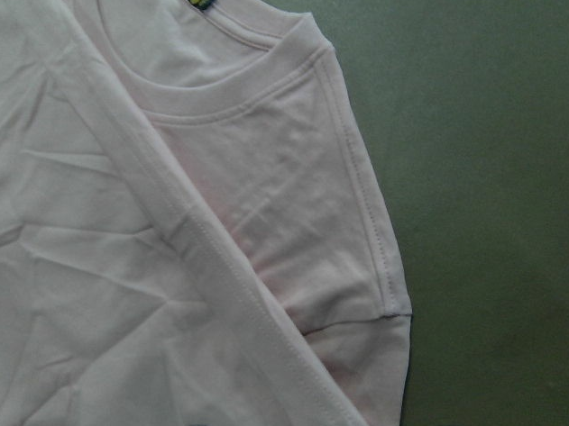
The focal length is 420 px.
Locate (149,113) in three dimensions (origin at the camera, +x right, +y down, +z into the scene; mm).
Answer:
(-74, -54, 228)

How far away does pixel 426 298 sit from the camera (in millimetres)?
181

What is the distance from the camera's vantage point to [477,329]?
175 millimetres

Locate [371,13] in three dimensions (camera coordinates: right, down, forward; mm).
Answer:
(43, -99, 206)

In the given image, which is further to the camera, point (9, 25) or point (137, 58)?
point (9, 25)

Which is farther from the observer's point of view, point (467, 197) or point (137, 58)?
point (137, 58)

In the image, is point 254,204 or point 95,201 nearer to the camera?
point 254,204

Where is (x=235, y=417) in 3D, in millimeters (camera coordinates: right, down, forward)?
(-22, 94, 192)

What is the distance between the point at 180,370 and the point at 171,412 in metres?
0.020

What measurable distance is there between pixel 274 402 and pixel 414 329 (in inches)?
2.80

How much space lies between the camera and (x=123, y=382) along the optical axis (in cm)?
20.6

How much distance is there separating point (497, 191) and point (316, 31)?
11.6cm

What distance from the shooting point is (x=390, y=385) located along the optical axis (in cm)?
18.0

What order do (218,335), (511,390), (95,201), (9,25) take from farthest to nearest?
(9,25) > (95,201) > (218,335) > (511,390)

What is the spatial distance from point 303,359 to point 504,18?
0.596ft

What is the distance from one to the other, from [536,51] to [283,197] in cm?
13.2

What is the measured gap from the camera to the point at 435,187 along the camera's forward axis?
187 mm

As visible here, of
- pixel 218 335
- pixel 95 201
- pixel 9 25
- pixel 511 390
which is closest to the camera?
pixel 511 390

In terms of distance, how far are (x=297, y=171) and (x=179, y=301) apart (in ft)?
0.284

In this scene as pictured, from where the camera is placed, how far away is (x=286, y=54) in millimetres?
213

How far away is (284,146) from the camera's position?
0.679ft

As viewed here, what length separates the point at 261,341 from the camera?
0.195 m

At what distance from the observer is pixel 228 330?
19.9 centimetres
